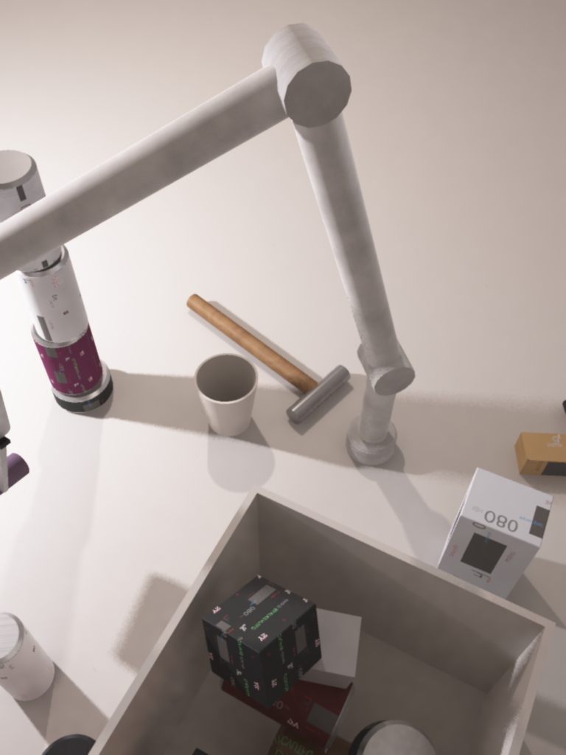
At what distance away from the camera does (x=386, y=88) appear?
5.138 ft

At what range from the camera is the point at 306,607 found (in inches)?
24.43

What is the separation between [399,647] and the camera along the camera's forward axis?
82.4 cm

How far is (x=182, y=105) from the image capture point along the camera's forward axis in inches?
59.67

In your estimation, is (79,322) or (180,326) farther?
(180,326)

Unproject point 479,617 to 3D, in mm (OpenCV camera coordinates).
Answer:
(184, 224, 675)

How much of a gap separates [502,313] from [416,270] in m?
0.162

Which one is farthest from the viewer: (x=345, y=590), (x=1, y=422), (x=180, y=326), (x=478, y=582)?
(x=180, y=326)

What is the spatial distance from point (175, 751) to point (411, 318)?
0.700 metres

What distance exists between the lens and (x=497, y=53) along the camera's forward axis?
166.2cm

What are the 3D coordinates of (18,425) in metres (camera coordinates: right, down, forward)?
(-0.372, 0.067, 1.017)

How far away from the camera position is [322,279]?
3.946 feet

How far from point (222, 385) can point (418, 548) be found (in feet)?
1.126

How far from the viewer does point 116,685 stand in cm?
80.4

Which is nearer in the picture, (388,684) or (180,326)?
(388,684)

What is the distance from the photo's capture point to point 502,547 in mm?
764

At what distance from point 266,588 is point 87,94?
1.256 metres
